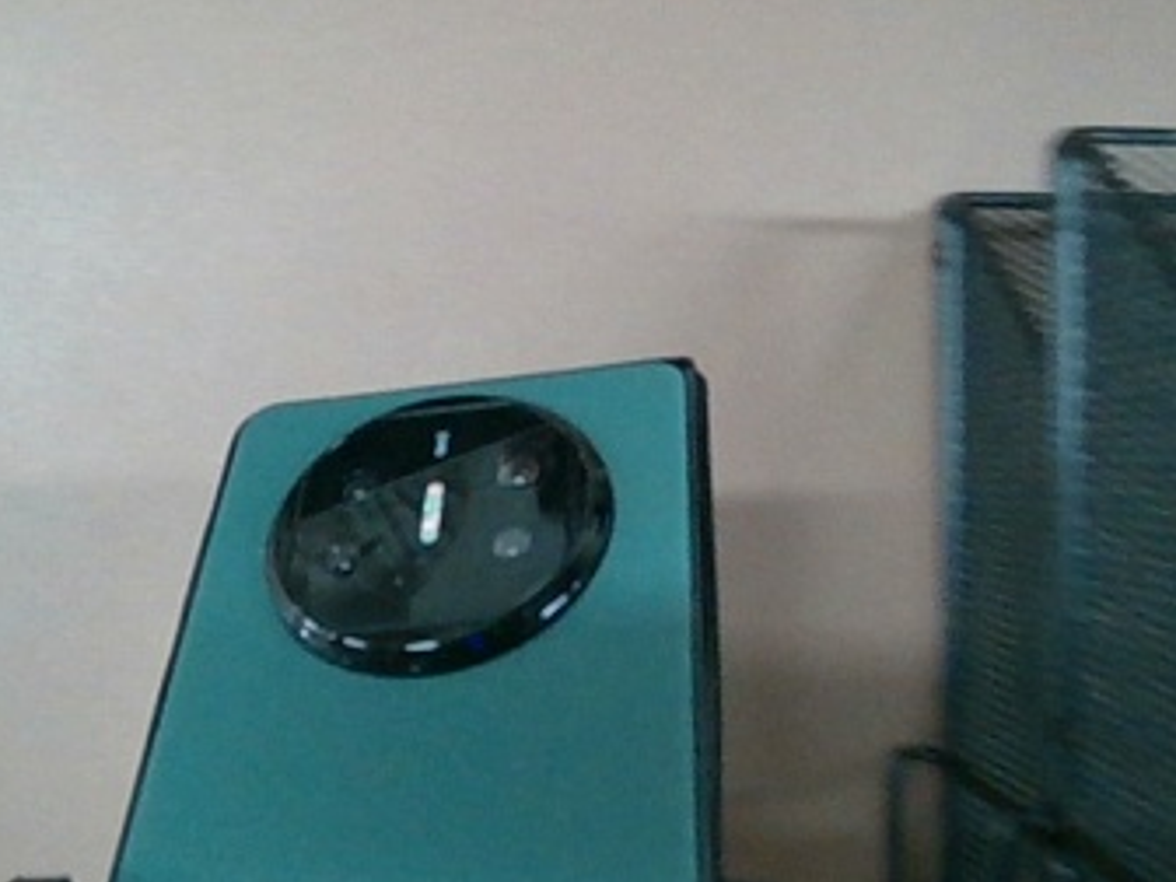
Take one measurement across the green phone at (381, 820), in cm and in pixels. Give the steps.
Physical span ≈ 6.5 cm
Edges: (127, 820), (715, 820)
Apparent span = 715 - 127 = 588 px
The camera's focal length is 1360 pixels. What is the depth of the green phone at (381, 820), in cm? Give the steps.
Distance from the camera = focal length × physical span / apparent span = 1360 × 6.5 / 588 = 15.0 cm
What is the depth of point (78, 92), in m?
0.32
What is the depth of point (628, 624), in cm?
15.3
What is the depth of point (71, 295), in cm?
32.1
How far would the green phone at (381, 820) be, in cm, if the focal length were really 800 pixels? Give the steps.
Distance from the camera = focal length × physical span / apparent span = 800 × 6.5 / 588 = 8.8 cm
